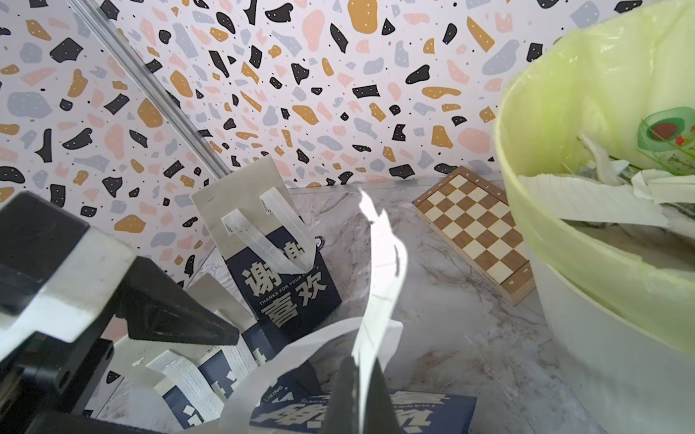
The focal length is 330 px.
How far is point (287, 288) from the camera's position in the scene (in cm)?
50.6

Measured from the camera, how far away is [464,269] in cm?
52.1

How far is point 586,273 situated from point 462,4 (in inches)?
16.78

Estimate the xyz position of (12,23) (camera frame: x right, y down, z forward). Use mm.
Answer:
(-629, -343, 621)

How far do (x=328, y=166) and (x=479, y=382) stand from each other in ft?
1.78

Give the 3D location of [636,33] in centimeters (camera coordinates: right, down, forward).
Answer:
(24.0, -14.2, 25.5)

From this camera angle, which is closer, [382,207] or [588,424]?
[588,424]

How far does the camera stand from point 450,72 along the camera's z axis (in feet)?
1.76

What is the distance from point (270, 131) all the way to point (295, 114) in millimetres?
97

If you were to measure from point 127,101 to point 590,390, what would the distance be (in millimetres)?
962

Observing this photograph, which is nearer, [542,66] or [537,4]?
[542,66]

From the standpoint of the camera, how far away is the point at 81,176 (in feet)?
2.37

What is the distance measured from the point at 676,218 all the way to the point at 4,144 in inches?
37.50

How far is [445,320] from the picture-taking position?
1.591 ft

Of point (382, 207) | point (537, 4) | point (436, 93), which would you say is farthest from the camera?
point (382, 207)

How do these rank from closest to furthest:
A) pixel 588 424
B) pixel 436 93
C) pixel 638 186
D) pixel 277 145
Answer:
pixel 638 186, pixel 588 424, pixel 436 93, pixel 277 145

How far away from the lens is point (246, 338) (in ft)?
1.35

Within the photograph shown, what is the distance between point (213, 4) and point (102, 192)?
0.46 m

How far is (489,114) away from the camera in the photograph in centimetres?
56.4

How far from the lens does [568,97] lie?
10.88 inches

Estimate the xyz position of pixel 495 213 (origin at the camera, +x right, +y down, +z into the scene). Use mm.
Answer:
(237, -7, 524)

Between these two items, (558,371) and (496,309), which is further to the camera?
(496,309)

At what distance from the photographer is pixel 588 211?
0.23 m
